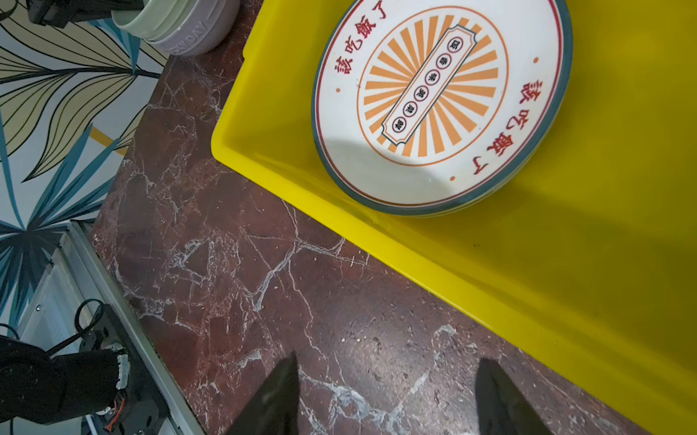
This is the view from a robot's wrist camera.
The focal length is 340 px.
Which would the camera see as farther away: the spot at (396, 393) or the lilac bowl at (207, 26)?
lilac bowl at (207, 26)
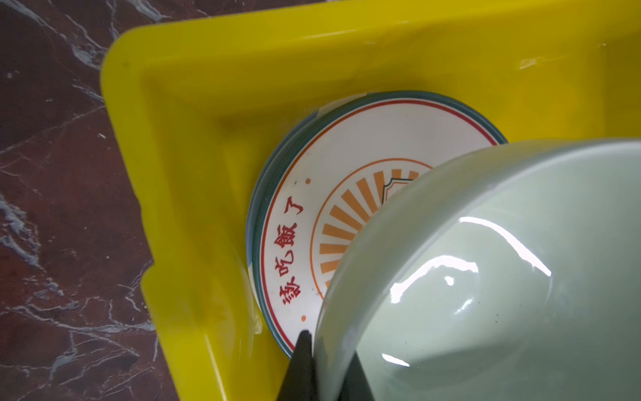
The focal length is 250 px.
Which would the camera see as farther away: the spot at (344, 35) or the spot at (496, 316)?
spot at (496, 316)
